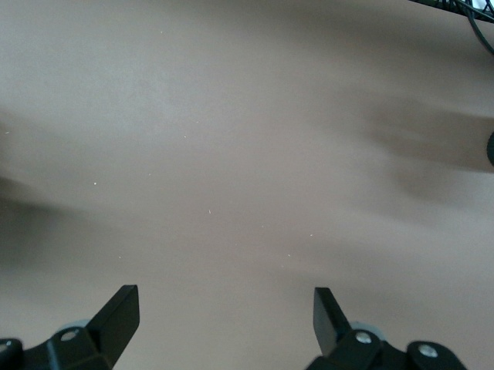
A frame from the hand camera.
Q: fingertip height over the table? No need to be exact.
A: 388 mm.
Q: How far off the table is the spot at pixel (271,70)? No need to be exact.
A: 0 mm.
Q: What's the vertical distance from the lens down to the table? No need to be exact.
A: 545 mm.
